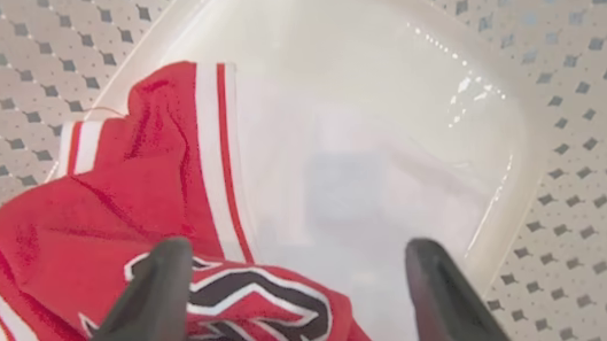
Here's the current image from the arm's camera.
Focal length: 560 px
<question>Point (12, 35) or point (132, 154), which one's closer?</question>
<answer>point (12, 35)</answer>
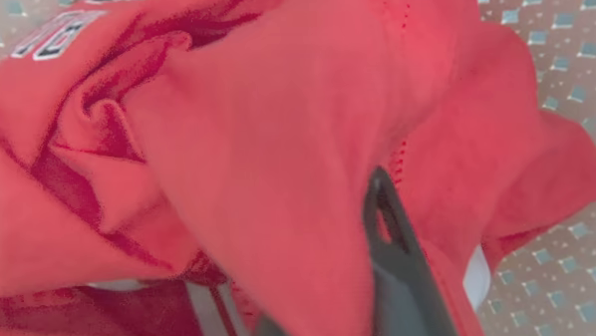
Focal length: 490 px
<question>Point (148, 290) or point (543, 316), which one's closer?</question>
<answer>point (543, 316)</answer>
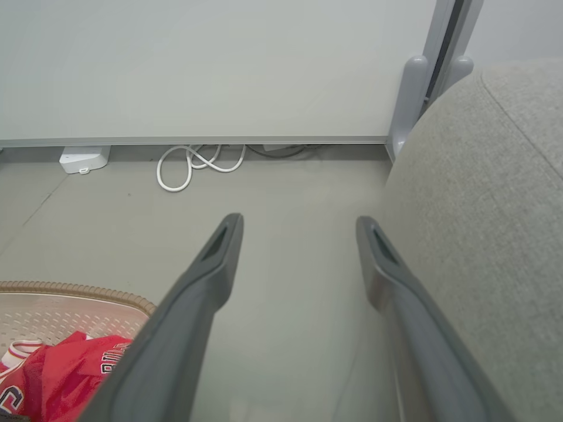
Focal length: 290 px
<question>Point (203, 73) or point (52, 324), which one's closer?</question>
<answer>point (52, 324)</answer>
